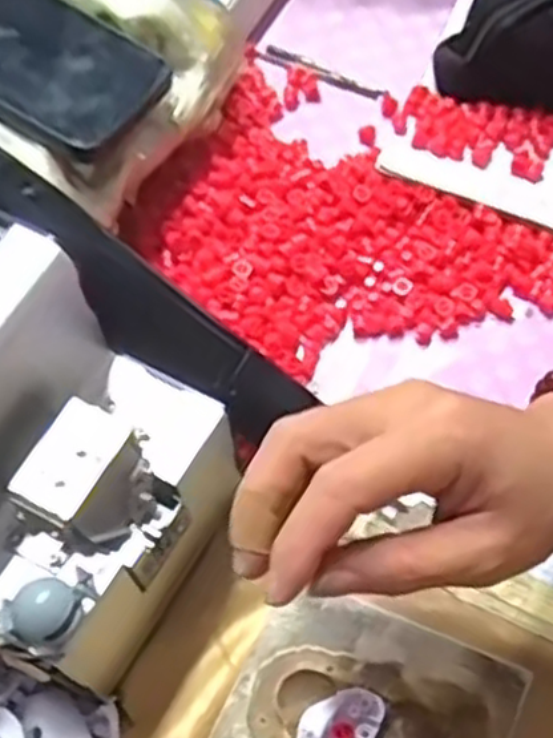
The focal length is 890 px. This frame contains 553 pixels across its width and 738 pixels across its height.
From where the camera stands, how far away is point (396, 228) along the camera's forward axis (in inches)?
20.23

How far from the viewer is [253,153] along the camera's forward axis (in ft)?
1.79

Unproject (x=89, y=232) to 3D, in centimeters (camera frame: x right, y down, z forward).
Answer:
(-7.6, -5.2, 39.3)

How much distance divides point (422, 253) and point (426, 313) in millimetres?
39

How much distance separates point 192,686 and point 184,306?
0.547 feet

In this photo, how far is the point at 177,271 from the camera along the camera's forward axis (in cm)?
50.3

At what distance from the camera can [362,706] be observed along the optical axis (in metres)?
0.35

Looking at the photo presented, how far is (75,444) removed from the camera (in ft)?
1.11

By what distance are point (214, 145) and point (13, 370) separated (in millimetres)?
238

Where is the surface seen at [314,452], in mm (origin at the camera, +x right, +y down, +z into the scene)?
(11, 26, 266)

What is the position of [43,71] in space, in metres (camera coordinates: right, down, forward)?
(-0.111, -0.138, 0.482)

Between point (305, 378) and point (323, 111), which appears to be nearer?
point (305, 378)

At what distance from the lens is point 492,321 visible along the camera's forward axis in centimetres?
48.1

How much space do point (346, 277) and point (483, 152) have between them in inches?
4.59

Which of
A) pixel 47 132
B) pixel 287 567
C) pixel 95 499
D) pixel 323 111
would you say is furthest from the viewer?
pixel 323 111

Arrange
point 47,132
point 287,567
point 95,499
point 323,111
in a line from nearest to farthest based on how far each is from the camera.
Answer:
point 287,567 < point 95,499 < point 47,132 < point 323,111

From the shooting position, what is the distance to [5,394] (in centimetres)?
35.5

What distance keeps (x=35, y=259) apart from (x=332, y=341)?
191mm

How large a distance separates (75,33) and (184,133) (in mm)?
68

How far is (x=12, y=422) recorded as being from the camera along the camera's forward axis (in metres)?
0.36

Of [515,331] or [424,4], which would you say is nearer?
[515,331]

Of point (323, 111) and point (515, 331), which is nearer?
point (515, 331)

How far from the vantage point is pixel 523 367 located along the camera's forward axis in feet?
1.55
